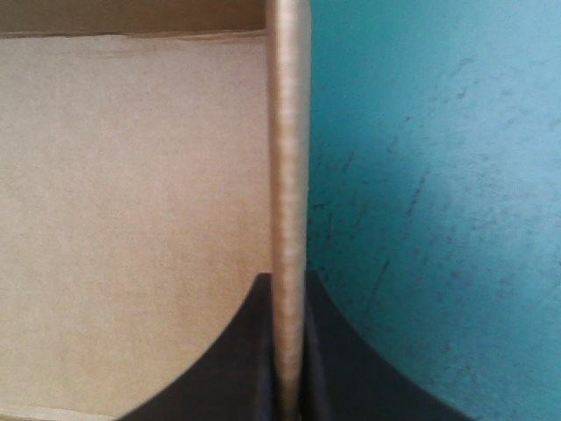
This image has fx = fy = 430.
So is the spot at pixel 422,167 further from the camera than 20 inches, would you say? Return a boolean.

false

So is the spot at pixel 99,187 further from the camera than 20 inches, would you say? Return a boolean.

false

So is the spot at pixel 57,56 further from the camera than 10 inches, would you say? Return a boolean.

false

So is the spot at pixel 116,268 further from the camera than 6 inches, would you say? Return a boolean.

true

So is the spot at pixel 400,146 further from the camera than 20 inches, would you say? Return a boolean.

false

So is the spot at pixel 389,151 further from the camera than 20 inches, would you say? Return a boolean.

false

